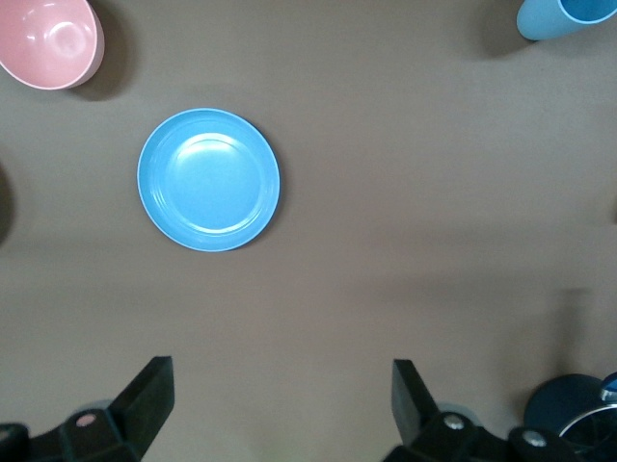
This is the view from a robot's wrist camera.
In terms of depth, which comes first from the camera: the spot at pixel 248,25 or the spot at pixel 15,313? Answer: The spot at pixel 248,25.
Estimate the camera's range to the blue plate at 208,180. A rough figure will do. Answer: 536 mm.
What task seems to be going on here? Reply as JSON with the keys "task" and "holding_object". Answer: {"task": "probably picking up or arranging tableware; the exact goal isn't clear", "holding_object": false}
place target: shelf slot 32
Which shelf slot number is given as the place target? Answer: Slot 32
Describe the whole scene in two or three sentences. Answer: The camera looks down on a plain greyish-beige surface, with two black gripper fingers reaching in from the bottom edge. A round blue plate lies left of centre, with part of a pink bowl at the top left and part of a light blue cup at the top right. A dark cup-like object with a shiny rim is partly visible at the bottom right.
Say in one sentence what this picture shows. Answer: A robot gripper's black fingers are seen above a plain greyish surface with several pieces of tableware on it.
